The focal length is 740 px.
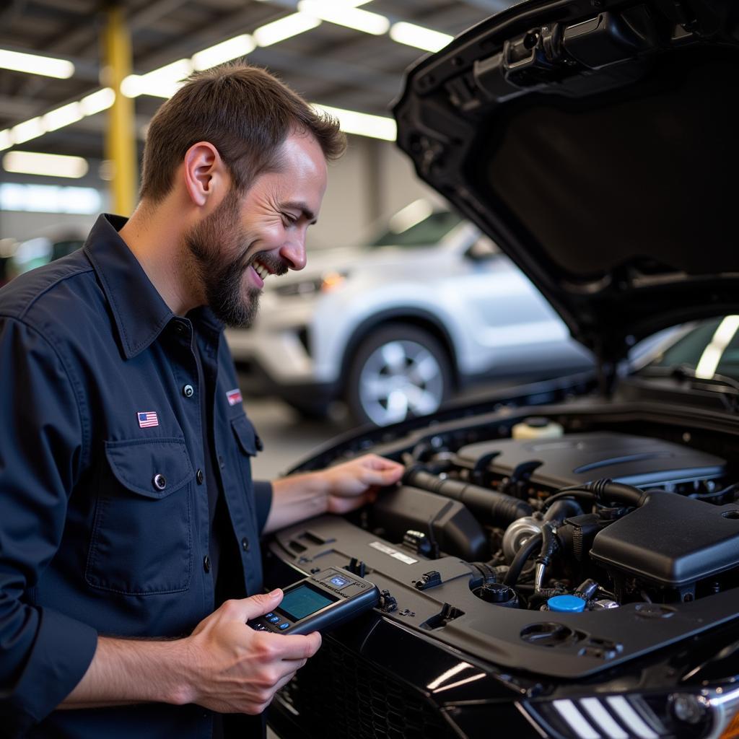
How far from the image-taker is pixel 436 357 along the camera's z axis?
4.70 metres

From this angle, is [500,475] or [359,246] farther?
[359,246]

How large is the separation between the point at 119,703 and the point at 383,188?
46.0 ft

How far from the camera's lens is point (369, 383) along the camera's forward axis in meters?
4.56

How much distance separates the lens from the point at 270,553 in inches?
62.8

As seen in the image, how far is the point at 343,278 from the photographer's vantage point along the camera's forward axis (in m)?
4.55

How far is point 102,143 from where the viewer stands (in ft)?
51.9

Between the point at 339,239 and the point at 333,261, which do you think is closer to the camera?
the point at 333,261

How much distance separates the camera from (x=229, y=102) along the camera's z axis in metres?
1.32

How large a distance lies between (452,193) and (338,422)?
345 cm

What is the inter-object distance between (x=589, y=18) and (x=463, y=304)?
11.4 ft

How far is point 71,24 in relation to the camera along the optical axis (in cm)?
809

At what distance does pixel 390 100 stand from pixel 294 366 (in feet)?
27.9

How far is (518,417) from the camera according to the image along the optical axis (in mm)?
2109

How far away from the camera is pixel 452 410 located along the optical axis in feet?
7.39

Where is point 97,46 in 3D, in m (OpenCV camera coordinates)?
(-3.26, -3.86, 8.88)

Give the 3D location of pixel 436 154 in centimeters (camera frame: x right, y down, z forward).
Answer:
(17, -55, 192)

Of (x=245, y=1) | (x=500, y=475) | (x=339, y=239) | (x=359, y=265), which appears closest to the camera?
(x=500, y=475)

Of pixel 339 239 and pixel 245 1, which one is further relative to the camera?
pixel 339 239

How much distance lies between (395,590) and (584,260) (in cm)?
116

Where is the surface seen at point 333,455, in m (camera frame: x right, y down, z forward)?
(-0.10, 0.23, 2.01)

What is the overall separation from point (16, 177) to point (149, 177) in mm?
18151

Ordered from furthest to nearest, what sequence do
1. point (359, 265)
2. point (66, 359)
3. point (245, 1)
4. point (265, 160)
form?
point (245, 1)
point (359, 265)
point (265, 160)
point (66, 359)
